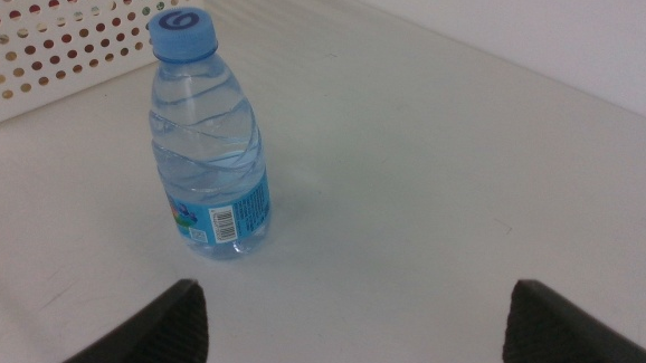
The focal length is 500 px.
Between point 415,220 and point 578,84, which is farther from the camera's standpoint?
point 578,84

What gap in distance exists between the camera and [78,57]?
1.566 feet

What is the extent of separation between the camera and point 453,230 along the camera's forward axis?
37.7 cm

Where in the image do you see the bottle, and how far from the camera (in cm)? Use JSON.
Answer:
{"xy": [210, 145], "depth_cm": 28.2}

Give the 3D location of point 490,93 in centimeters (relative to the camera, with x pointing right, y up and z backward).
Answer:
(17.0, 9.0, -51.3)

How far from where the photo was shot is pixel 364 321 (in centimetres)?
31.9

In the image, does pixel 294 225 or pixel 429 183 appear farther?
pixel 429 183

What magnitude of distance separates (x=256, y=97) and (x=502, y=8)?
271mm

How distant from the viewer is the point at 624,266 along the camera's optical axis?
1.165ft

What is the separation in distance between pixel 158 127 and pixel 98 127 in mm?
211

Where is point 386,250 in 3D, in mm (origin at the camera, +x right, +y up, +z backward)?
(45, -50, -361)

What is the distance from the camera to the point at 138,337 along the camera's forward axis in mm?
88

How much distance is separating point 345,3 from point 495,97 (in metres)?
0.260

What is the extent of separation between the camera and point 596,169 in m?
0.431

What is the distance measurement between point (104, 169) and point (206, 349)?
0.339 metres

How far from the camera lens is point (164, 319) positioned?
9.5 cm

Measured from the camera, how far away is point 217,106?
27.2 centimetres

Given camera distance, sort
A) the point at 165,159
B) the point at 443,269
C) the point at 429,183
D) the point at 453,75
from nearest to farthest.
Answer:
the point at 165,159
the point at 443,269
the point at 429,183
the point at 453,75
